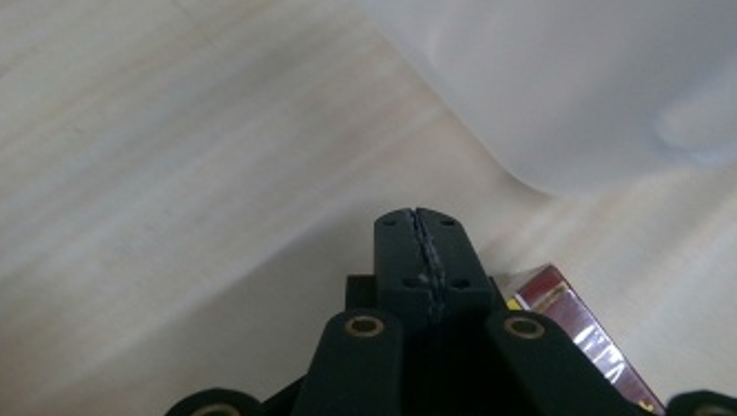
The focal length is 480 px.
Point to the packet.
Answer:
(580, 330)

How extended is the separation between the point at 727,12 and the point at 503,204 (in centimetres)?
9.9

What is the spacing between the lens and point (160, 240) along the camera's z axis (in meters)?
0.120

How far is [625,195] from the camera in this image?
5.23 inches

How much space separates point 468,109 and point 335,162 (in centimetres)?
4.0

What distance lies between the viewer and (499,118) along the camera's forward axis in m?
0.134

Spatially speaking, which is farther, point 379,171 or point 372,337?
point 379,171

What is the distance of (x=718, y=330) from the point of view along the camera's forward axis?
0.126 metres

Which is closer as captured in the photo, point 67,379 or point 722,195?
point 67,379

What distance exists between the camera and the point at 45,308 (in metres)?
0.115

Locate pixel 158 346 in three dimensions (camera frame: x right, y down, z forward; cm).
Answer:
(-5.0, 3.3, 11.4)

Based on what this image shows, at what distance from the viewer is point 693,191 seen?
0.135m

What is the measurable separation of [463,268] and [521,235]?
0.167 feet

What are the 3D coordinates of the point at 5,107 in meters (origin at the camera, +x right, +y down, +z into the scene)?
(-0.094, -0.026, 0.125)

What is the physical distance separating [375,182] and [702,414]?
87 mm

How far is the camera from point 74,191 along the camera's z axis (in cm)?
12.1

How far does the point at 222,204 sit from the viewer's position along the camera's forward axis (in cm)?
12.3

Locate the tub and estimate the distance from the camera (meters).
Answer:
[614, 54], 0.142 meters
